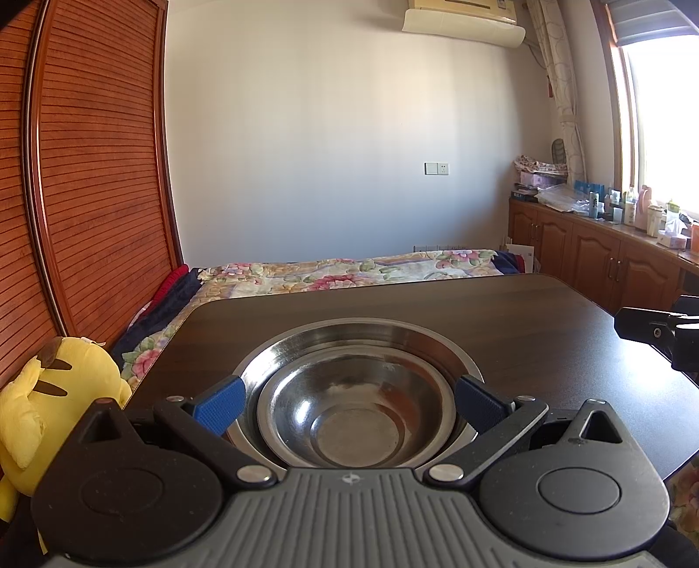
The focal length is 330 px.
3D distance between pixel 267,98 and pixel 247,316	2.01 metres
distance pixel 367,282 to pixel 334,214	1.03 metres
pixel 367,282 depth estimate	1.34 metres
